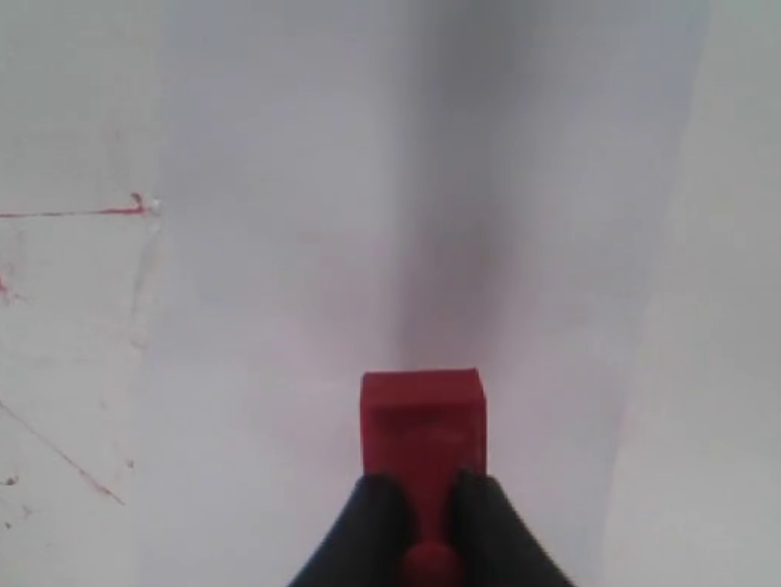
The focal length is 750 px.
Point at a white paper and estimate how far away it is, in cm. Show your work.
Pixel: (382, 206)
Endpoints: (161, 311), (636, 326)
Size in the image = sqrt((636 - 161)^2 + (326 - 311)^2) = 475 px
Actual size ≈ 9.7 cm
Depth = focal length * actual size / size in the image = 750 * 9.7 / 475 = 15.3 cm
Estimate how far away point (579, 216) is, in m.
0.15
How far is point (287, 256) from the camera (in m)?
0.15
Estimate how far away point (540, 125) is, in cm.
14.4
